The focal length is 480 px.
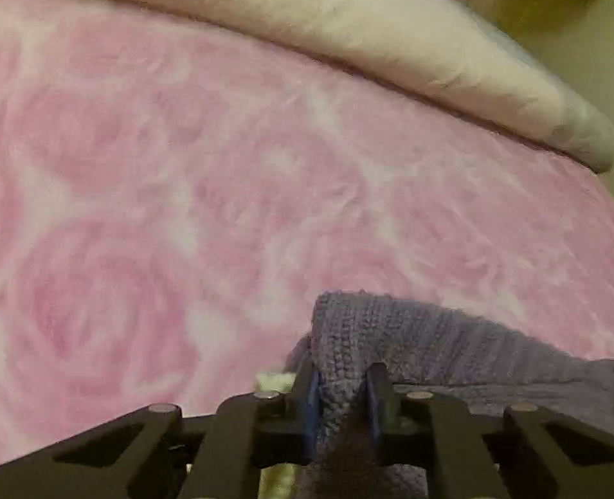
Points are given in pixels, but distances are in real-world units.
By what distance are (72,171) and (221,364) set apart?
0.139 m

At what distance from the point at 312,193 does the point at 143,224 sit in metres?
0.138

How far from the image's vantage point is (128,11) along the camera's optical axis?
426 millimetres

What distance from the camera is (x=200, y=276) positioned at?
237mm

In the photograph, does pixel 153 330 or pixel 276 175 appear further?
pixel 276 175

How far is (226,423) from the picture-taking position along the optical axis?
0.086 m

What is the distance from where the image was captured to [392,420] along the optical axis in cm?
9.7

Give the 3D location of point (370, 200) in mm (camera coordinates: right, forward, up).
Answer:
(49, 374, 39)

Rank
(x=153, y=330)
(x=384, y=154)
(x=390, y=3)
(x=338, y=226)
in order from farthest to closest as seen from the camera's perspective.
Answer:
(x=390, y=3) → (x=384, y=154) → (x=338, y=226) → (x=153, y=330)

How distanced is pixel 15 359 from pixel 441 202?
1.237 ft

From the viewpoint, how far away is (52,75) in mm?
295

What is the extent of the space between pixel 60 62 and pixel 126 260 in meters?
0.202

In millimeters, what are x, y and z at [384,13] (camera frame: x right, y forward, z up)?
(101, 590, 323)

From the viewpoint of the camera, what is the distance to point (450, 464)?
0.069 metres

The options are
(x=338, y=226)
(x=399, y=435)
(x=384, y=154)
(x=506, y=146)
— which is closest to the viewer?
(x=399, y=435)

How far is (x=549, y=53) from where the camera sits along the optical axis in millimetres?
1945

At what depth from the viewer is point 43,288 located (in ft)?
0.609

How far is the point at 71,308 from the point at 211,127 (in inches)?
7.76

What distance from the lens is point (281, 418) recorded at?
3.84 inches

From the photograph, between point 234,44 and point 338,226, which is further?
point 234,44

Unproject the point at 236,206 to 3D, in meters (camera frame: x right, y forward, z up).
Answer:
(-0.043, 0.292, 0.026)

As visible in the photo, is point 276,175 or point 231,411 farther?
point 276,175

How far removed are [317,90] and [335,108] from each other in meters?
0.033
